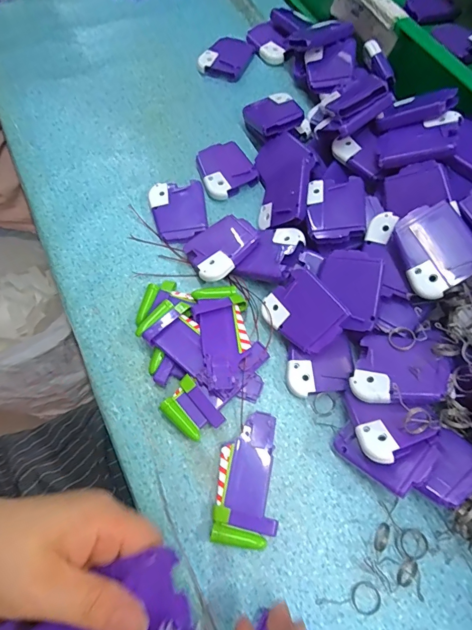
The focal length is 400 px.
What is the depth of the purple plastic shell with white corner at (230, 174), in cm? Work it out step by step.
Opposite edges: (209, 146), (234, 193)
True size ≈ 5.3 cm
Apparent size = √((234 - 209)² + (193 - 146)²) = 53 px
Distance from the camera = focal length × true size / apparent size = 400 × 5.3 / 53 = 40.0 cm
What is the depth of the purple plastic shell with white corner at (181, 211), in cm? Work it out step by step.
Opposite edges: (174, 184), (174, 243)
True size ≈ 5.5 cm
Apparent size = 243 - 184 = 59 px
Distance from the camera = focal length × true size / apparent size = 400 × 5.5 / 59 = 37.3 cm
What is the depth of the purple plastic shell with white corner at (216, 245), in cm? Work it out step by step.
Opposite edges: (194, 268), (255, 228)
True size ≈ 6.4 cm
Apparent size = √((255 - 194)² + (268 - 228)²) = 73 px
Distance from the camera = focal length × true size / apparent size = 400 × 6.4 / 73 = 35.1 cm
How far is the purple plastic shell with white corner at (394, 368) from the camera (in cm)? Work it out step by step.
Opposite edges: (354, 369), (453, 369)
True size ≈ 7.0 cm
Apparent size = 453 - 354 = 99 px
Distance from the camera = focal length × true size / apparent size = 400 × 7.0 / 99 = 28.3 cm
